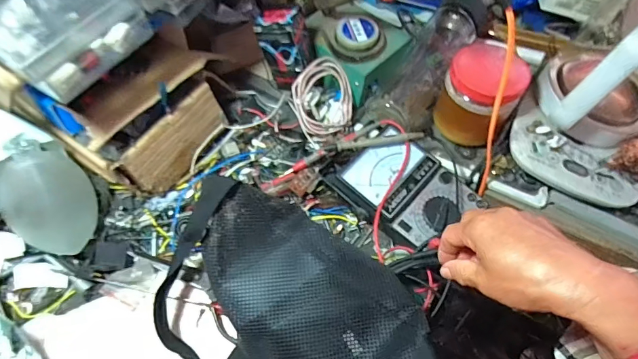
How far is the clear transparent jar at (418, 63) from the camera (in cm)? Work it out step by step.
Opposite edges: (455, 0), (366, 123)
Actual span ≈ 21.1 cm
Span in pixels = sqrt((455 - 366)^2 + (123 - 0)^2) = 152 px
Focal length ≈ 390 px
Depth = focal length * actual span / span in pixels = 390 * 21.1 / 152 = 54.1 cm
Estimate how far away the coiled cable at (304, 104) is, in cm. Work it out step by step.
Opposite edges: (321, 57), (321, 142)
Actual span ≈ 11.9 cm
Span in pixels = 142 - 57 = 85 px
Depth = focal length * actual span / span in pixels = 390 * 11.9 / 85 = 54.6 cm
